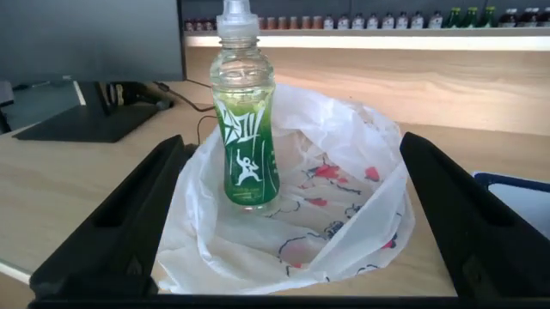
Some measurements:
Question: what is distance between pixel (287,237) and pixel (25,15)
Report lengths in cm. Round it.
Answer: 68 cm.

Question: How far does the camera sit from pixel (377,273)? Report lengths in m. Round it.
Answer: 0.27 m.

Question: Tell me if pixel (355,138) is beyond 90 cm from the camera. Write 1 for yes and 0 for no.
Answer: 0

